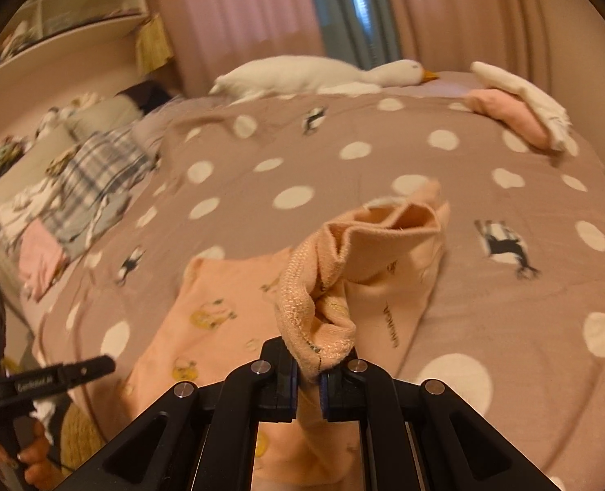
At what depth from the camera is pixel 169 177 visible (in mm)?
661

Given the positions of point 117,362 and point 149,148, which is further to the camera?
point 149,148

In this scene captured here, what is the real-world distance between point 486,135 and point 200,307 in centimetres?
63.9

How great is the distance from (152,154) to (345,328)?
3.649 feet

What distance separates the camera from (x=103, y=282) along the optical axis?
381 mm

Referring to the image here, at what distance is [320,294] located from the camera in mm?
98

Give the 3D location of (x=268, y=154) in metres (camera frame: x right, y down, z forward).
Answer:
(-0.086, -0.230, 0.611)

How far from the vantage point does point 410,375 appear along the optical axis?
0.168m

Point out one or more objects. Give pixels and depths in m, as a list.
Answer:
- white goose plush (315, 76): 0.692 m
- shirt (208, 312): 0.263 m

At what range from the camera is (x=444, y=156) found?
0.424 metres

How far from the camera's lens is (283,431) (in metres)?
0.155

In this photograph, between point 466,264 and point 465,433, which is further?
point 466,264

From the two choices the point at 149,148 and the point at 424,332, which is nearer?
the point at 424,332

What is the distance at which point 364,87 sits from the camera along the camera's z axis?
70.1 cm

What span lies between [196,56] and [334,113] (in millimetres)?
1361

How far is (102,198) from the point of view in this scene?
0.696 m

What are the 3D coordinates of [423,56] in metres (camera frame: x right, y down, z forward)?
(0.611, -0.975, 0.915)

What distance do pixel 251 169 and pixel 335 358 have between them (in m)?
0.563
